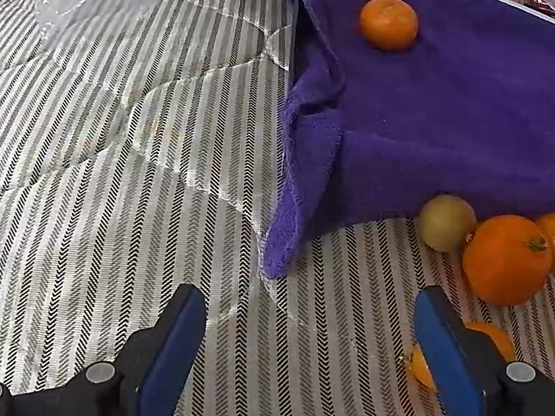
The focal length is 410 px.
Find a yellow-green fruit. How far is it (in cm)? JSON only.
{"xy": [447, 219], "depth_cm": 17.2}
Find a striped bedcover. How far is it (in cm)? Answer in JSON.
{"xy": [54, 186], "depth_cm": 16.6}
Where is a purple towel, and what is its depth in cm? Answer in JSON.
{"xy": [487, 115], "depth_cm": 24.4}
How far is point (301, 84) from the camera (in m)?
0.178
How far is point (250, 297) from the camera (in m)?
0.157
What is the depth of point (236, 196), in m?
0.183
